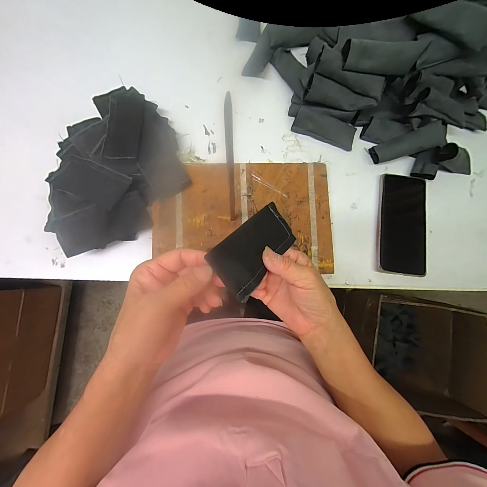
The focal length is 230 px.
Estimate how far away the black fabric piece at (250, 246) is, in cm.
23.7
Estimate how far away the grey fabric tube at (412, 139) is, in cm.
36.3
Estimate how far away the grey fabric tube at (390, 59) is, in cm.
30.8
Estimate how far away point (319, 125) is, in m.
0.356
